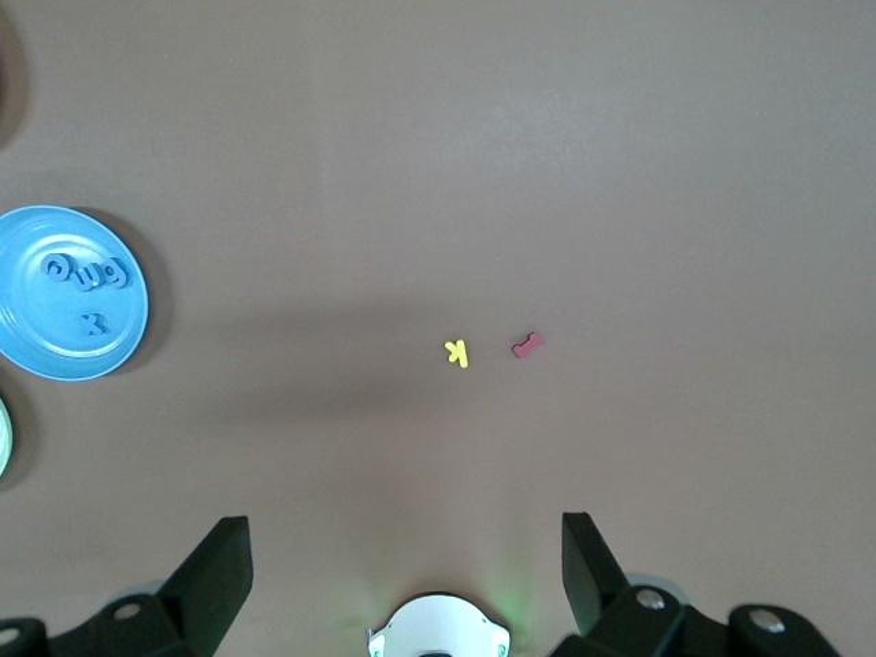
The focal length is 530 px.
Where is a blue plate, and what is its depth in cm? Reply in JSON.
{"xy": [74, 300], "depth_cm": 60.5}
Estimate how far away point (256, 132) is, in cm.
57.1
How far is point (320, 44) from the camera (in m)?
0.551
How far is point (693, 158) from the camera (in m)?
0.574
